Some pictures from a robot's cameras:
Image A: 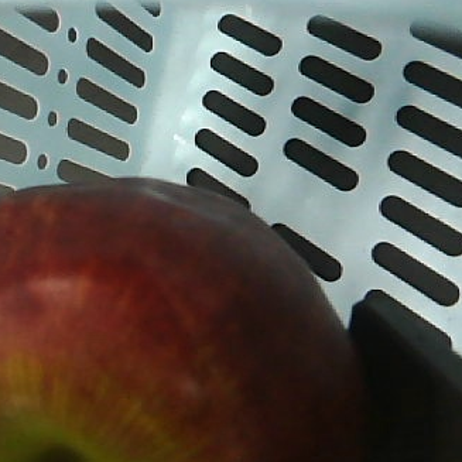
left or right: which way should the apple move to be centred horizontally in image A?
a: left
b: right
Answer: b: right
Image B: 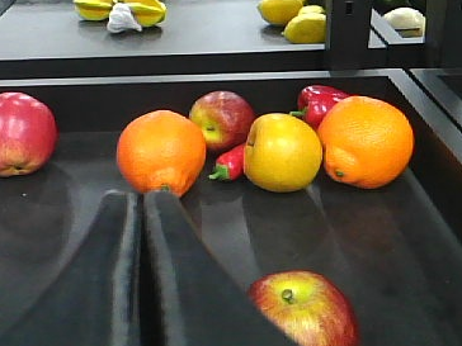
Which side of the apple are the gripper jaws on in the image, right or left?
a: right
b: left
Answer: b: left
